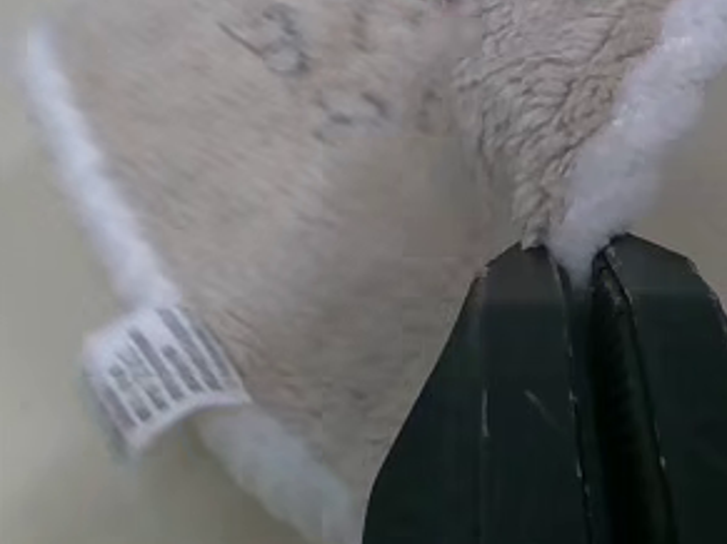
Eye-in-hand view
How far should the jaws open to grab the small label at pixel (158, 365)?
0.7 in.
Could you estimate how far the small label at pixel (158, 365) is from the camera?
5.4 in.
